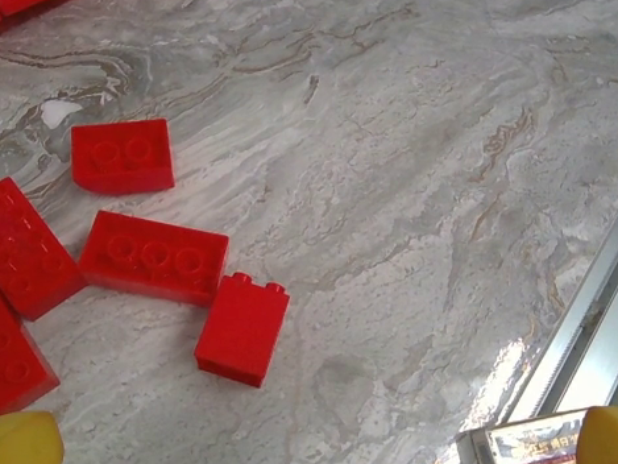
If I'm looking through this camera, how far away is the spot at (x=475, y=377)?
26.1cm.
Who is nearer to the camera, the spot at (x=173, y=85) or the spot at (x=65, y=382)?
The spot at (x=65, y=382).
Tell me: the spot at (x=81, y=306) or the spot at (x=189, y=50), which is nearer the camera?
The spot at (x=81, y=306).
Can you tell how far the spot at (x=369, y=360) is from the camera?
25.7cm.
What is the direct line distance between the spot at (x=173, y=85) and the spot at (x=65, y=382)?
17.8cm.
